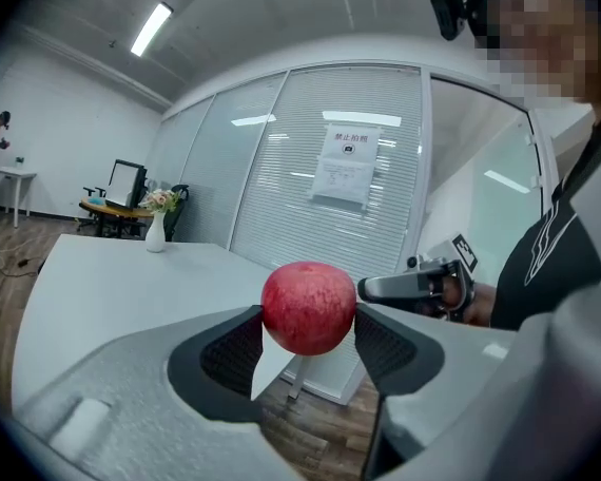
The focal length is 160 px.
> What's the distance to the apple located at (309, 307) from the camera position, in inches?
3.8 in
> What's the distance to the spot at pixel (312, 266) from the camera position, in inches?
4.4 in
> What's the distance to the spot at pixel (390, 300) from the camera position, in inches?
5.9 in
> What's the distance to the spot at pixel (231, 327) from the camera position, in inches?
3.1 in
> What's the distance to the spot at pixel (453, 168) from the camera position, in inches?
60.0 in
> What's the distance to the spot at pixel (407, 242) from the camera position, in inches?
27.5 in
